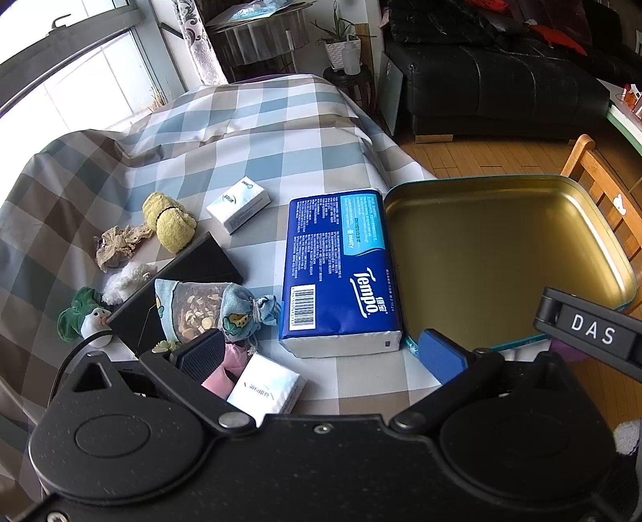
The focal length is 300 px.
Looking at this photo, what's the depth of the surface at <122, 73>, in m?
1.256 metres.
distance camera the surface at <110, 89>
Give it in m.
1.313 metres.
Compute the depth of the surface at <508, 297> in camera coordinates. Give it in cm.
26.0 centimetres.
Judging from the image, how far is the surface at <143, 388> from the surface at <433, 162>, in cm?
105.0 centimetres.
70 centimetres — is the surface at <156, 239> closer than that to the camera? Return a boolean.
True
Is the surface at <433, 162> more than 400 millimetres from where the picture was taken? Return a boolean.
True
